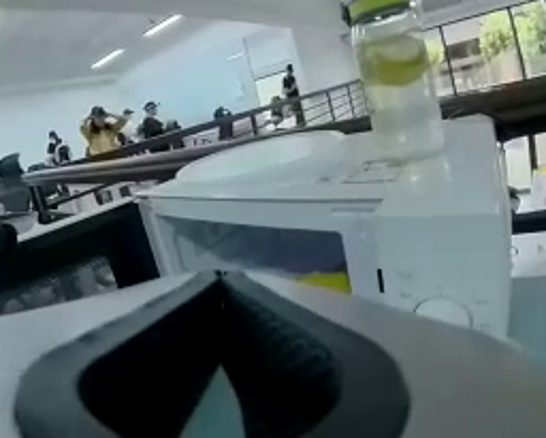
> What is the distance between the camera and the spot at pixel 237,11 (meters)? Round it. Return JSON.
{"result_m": 3.05}
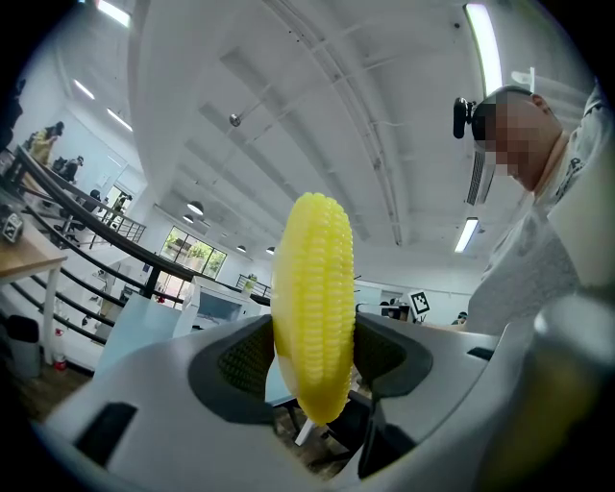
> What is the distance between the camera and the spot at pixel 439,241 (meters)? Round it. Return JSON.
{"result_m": 3.30}
